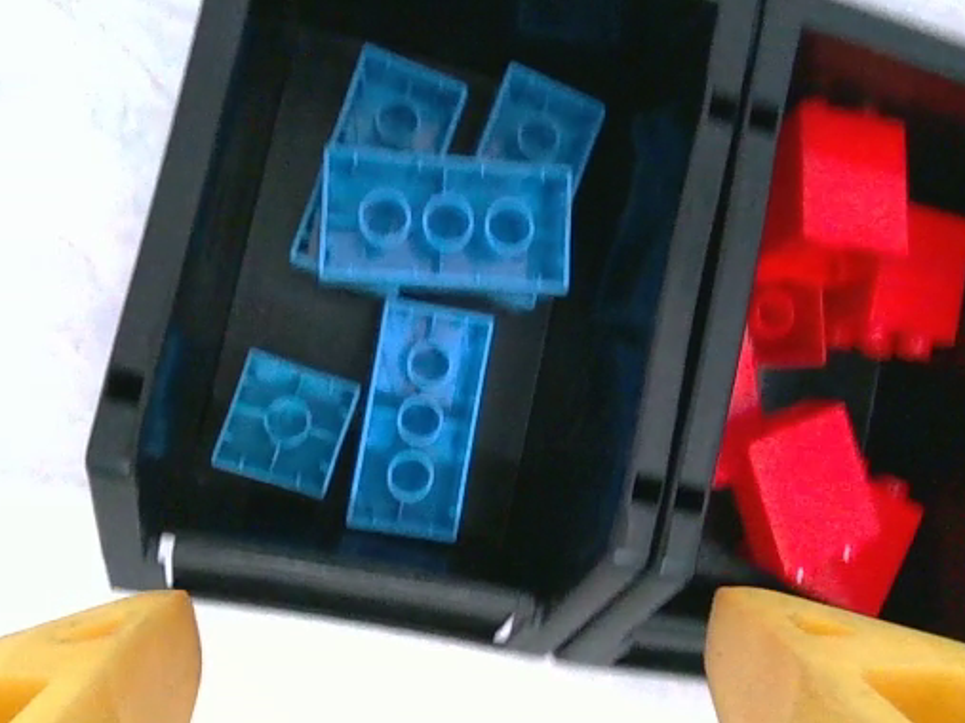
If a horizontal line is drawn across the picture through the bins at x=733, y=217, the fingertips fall below it.
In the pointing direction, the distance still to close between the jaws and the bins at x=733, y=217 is 3.9 in.
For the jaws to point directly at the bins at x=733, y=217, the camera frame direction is up.
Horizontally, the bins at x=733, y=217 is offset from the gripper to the right.
